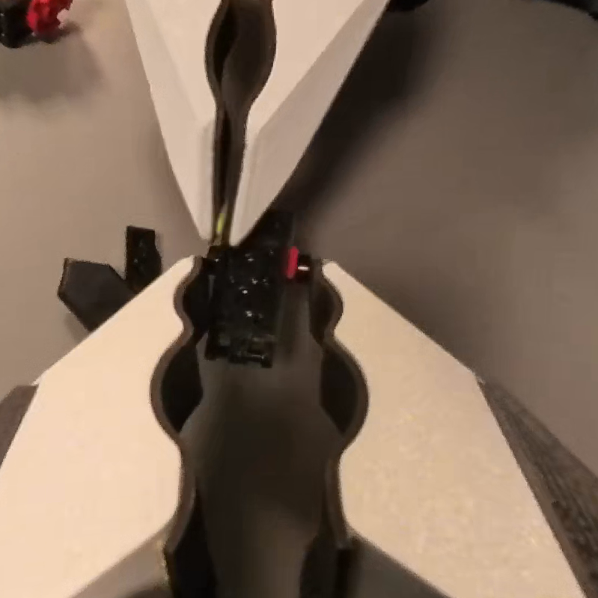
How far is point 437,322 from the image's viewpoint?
205 mm

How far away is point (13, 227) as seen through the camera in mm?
154

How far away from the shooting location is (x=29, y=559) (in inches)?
2.57

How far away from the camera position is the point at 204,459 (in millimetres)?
149

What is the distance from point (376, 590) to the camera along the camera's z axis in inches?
2.73

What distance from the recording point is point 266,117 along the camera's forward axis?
0.413ft

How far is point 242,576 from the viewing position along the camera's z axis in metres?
0.140

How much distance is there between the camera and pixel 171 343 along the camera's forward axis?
0.335 ft

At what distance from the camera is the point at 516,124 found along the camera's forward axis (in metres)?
0.278
